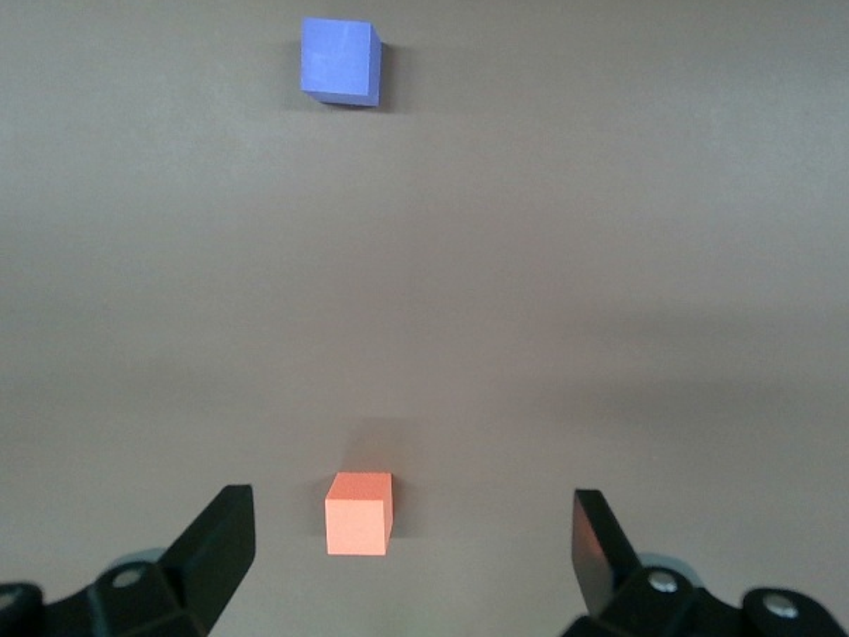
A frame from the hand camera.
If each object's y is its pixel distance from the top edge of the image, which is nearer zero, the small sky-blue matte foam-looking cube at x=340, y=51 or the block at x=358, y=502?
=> the small sky-blue matte foam-looking cube
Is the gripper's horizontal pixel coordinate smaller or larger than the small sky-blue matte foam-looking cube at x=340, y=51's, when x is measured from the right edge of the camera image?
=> smaller
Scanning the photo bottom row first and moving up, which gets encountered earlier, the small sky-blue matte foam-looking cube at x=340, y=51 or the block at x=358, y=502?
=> the block
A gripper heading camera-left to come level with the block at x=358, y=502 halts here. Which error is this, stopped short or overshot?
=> stopped short
